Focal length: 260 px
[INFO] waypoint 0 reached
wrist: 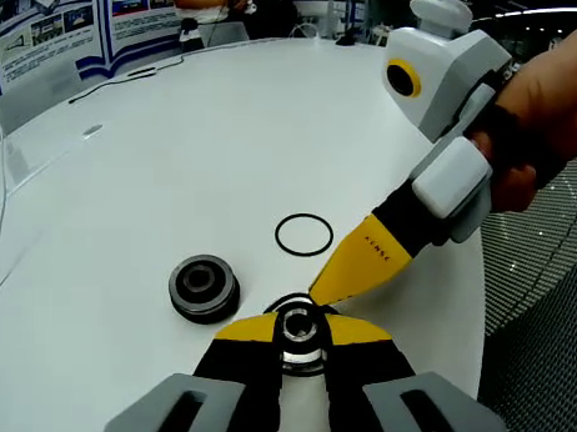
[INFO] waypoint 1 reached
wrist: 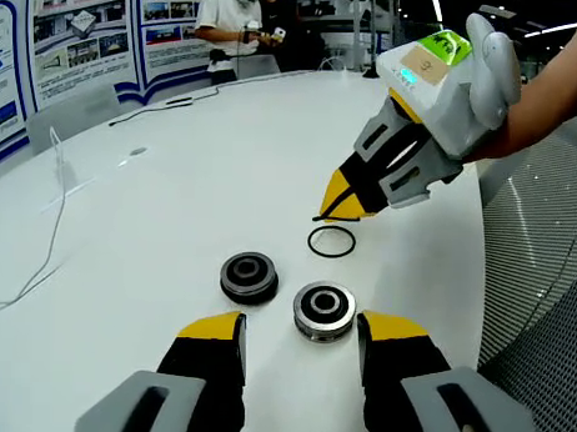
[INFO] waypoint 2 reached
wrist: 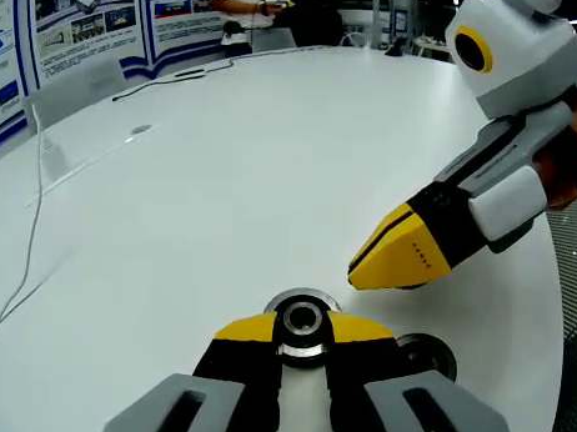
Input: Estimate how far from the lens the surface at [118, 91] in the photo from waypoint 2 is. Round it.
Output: around 31 inches
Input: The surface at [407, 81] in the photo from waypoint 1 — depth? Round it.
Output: around 4 inches
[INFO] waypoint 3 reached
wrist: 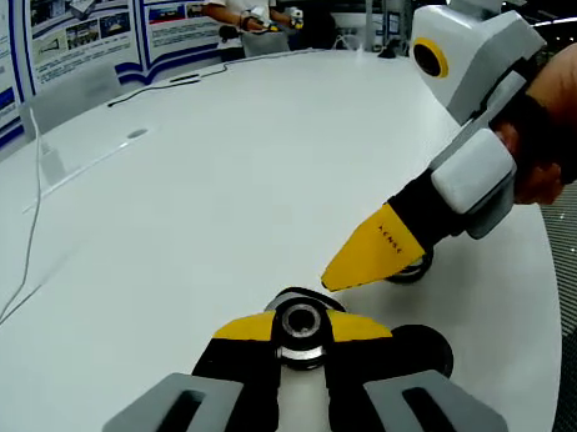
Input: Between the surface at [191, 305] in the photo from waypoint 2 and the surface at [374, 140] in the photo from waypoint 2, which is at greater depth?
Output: the surface at [374, 140] in the photo from waypoint 2
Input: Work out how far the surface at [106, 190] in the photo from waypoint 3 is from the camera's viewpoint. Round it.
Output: around 11 inches
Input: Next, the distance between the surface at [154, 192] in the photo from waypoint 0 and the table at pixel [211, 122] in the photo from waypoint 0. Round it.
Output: around 7 inches
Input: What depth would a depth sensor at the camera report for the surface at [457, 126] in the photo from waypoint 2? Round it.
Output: around 14 inches
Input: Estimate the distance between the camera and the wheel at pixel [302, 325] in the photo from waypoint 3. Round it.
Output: around 5 inches
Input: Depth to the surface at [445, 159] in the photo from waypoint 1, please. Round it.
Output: around 6 inches
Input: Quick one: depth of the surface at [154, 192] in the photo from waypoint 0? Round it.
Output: around 10 inches
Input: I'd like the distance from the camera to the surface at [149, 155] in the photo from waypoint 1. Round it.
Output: around 18 inches
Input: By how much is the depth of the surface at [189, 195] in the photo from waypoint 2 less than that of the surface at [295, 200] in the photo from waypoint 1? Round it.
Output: 2 inches
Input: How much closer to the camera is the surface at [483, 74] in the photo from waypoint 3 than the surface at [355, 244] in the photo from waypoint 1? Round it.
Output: 6 inches
